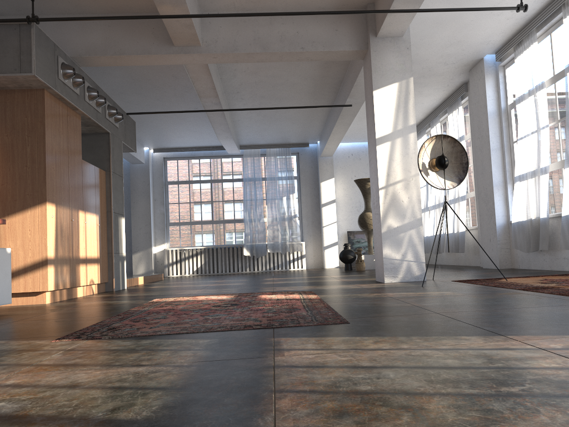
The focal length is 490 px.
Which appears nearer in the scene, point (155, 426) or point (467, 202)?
point (155, 426)

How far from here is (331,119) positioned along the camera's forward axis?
40.2 feet

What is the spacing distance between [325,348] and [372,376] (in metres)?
0.56

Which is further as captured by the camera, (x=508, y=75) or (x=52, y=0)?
(x=508, y=75)

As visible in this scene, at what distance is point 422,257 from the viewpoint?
6819 mm

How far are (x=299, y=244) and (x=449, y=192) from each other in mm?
4914

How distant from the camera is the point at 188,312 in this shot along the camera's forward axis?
4065 millimetres

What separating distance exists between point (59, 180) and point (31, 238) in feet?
2.90

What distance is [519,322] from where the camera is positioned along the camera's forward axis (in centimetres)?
276

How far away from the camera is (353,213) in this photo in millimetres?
15820

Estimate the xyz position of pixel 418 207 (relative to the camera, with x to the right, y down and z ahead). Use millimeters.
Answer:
(1579, -239, 6864)

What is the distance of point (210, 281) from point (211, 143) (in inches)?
232

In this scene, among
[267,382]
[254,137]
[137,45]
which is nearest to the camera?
[267,382]

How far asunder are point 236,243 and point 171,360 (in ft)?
43.9

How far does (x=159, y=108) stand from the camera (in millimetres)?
11313

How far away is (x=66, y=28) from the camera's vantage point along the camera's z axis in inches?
271

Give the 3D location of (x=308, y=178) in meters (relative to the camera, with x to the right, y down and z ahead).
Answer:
(0.08, -1.48, 15.80)

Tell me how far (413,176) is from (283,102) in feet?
17.5

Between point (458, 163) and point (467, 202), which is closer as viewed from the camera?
point (458, 163)

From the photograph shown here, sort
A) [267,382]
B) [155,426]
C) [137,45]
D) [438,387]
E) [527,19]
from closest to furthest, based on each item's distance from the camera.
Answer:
[155,426] < [438,387] < [267,382] < [137,45] < [527,19]

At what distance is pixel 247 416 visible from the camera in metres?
1.36

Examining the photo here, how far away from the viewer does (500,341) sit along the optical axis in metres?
2.24

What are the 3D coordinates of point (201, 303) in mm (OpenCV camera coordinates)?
(-1016, 776, 4834)
